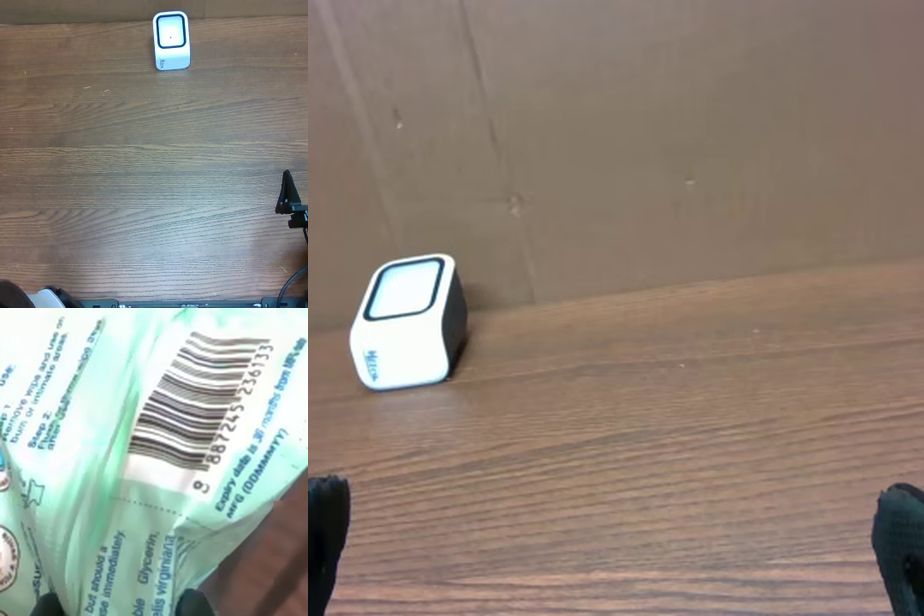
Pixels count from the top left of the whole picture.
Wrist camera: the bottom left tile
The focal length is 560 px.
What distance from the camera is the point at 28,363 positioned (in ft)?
0.320

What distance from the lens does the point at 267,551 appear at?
0.294 meters

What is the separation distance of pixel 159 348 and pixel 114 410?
0.013 metres

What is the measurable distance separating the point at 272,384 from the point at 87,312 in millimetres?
36

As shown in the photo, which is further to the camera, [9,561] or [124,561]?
[9,561]

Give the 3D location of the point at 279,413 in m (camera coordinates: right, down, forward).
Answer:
(0.019, -0.008, 0.088)

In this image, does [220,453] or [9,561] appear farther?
[9,561]

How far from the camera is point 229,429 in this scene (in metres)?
0.087

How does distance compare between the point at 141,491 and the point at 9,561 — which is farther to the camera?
the point at 9,561

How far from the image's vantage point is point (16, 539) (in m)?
0.106

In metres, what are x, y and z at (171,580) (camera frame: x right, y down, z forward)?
(0.002, 0.016, 0.079)

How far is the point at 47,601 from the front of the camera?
0.089m

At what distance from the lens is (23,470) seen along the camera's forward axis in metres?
0.093

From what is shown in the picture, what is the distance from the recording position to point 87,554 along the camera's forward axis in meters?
0.083

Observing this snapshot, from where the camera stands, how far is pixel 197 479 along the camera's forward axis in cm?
8.4

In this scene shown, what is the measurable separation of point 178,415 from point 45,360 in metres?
0.027
